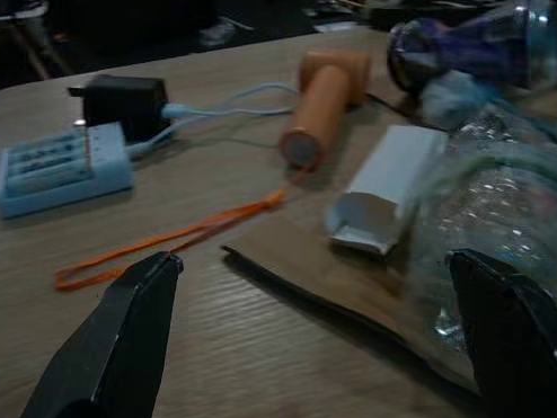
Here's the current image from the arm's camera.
**Question:** For this image, is the spot at pixel (11, 255) less than 5 in away from the camera? (yes/no)
**Answer:** No.

**Question:** what's the real distance the spot at pixel (11, 255) to the spot at pixel (469, 341)
(Unit: inches) Digits only.
**Answer:** 9.7

**Question:** What's nearer the camera in this picture, the spot at pixel (82, 234) or the spot at pixel (396, 368)?
**Answer:** spot at pixel (396, 368)

**Question:** If you stretched a string from the spot at pixel (281, 318) straight to the spot at pixel (396, 368), how long would it be, in inches? Digits only.
**Answer:** 2.1

